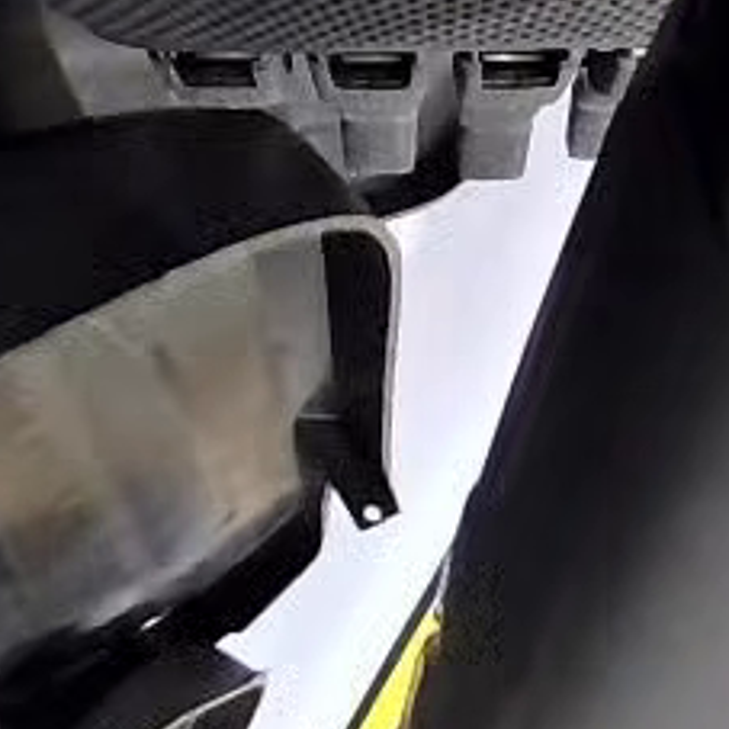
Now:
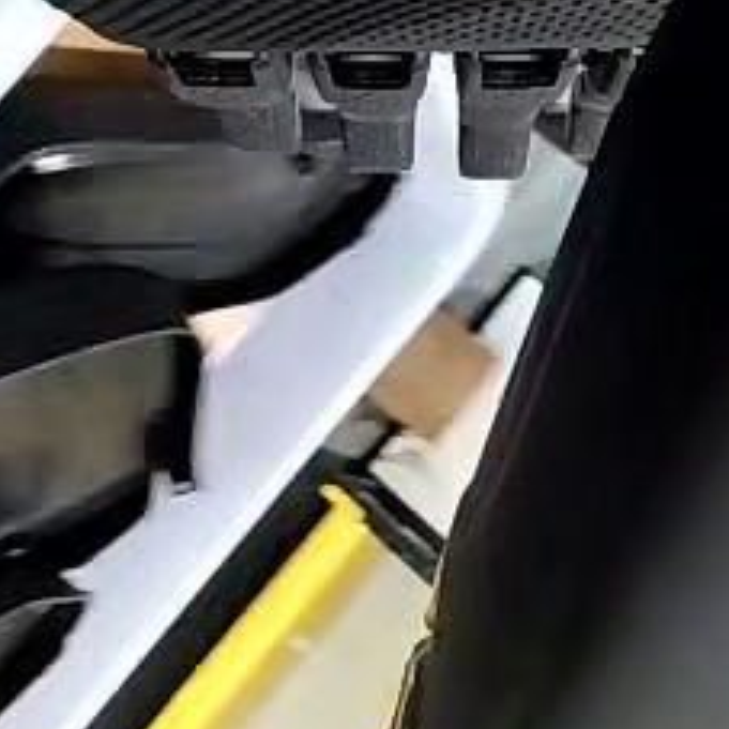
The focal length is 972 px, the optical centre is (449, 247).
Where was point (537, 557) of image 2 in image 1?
on the gripper
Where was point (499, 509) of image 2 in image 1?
on the gripper
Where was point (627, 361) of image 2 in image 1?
on the gripper
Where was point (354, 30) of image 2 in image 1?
on the gripper
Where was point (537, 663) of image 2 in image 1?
on the gripper
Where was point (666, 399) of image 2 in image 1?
on the gripper
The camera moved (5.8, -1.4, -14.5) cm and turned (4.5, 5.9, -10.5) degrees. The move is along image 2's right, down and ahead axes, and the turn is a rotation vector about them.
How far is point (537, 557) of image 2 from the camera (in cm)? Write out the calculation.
Same point in image 1: it moves with the camera, so can't triangulate
Depth ~ 6.5 cm
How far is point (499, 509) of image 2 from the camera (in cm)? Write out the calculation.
Same point in image 1: it moves with the camera, so can't triangulate
Depth ~ 6.8 cm
